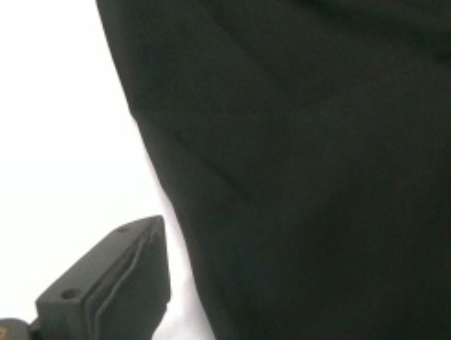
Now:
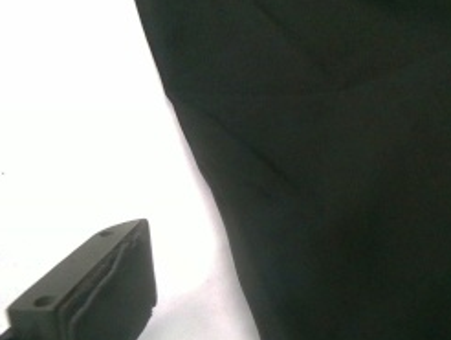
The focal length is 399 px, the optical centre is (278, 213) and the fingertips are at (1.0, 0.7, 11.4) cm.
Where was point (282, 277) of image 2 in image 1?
[239, 287]
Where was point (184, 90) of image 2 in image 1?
[148, 109]
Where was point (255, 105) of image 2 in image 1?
[217, 123]
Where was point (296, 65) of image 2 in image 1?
[257, 83]
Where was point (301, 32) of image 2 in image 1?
[263, 51]
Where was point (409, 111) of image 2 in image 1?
[365, 127]
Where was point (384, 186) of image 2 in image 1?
[340, 200]
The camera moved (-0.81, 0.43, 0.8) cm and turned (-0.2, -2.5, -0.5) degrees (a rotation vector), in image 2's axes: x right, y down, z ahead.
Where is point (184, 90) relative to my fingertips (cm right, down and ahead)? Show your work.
Match in image 1: (148, 109)
Lens distortion: small
With the camera's turn undone = (148, 109) rotated by (0.2, 2.5, 0.5) degrees = (168, 108)
Parallax in y = 108 − 90 = 18 px
Pixels from centre = 108 − 213 = -105 px
Depth = (focal length × move down − pixels from centre × move ahead) ÷ parallax = (399 × 0.43 − (-105) × 0.8) ÷ 18 = (171.57 − (-84)) ÷ 18 = 255.57 ÷ 18 = 14.2 cm
Right of the camera = (x − centre x) × depth ÷ focal length = (184 − 278) × 14.2 ÷ 399 = -3.3 cm
Down from the camera = (y − centre y) × depth ÷ focal length = (90 − 213) × 14.2 ÷ 399 = -4.4 cm
From the fingertips = (right, down, depth) − fingertips = (-3.3, -4.4, 14.2) − (1.0, 0.7, 11.4) = (-4.3, -5.1, 2.8) cm
Between the fingers? no
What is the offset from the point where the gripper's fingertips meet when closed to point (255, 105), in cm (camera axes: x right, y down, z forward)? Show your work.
Match in image 1: (217, 123)
Lens distortion: small
With the camera's turn undone = (217, 123) rotated by (0.2, 2.5, 0.5) degrees = (235, 122)
Parallax in x = 235 − 255 = -20 px
Pixels from centre = 235 − 278 = -43 px
Depth = (focal length × move right − pixels from centre × move ahead) ÷ parallax = (399 × (-0.81) − (-43) × 0.8) ÷ (-20) = (-323.19 − (-34.4)) ÷ (-20) = -288.79 ÷ (-20) = 14.4 cm
Right of the camera = (x − centre x) × depth ÷ focal length = (255 − 278) × 14.4 ÷ 399 = -0.8 cm
Down from the camera = (y − centre y) × depth ÷ focal length = (105 − 213) × 14.4 ÷ 399 = -3.9 cm
From the fingertips = (right, down, depth) − fingertips = (-0.8, -3.9, 14.4) − (1.0, 0.7, 11.4) = (-1.8, -4.6, 3.0) cm
Between the fingers? no
